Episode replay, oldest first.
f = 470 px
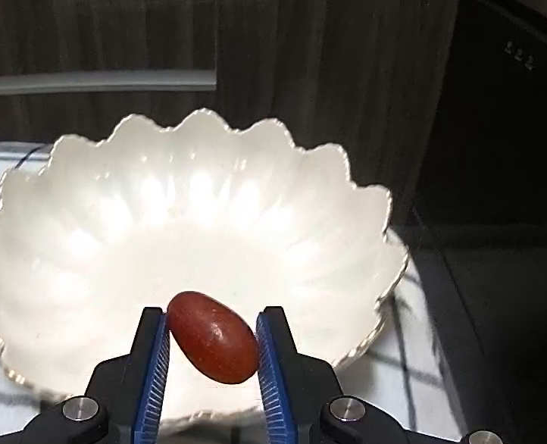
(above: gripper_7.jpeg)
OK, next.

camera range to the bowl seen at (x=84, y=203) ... 361 millimetres
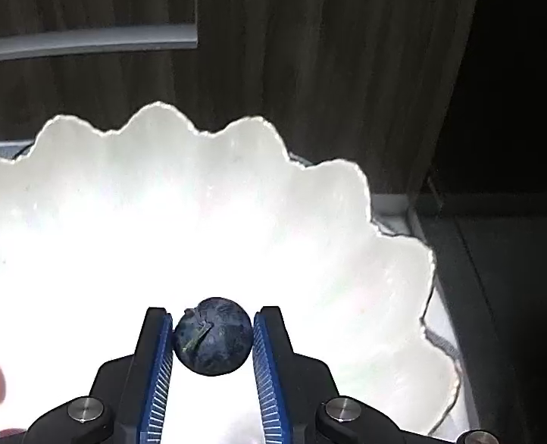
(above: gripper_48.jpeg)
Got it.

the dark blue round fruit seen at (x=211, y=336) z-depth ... 115 millimetres
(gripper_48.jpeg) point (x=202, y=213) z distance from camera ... 277 millimetres
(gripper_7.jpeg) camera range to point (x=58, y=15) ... 669 millimetres
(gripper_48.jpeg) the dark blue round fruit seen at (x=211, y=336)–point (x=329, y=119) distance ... 692 millimetres
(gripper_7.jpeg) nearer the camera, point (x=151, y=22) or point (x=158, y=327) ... Point (x=158, y=327)
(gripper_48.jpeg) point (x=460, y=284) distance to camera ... 706 millimetres
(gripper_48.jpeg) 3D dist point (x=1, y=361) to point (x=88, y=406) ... 184 millimetres
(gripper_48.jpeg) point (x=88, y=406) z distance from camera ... 77 millimetres
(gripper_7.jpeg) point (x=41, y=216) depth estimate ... 327 millimetres
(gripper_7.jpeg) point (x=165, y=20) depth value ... 702 millimetres
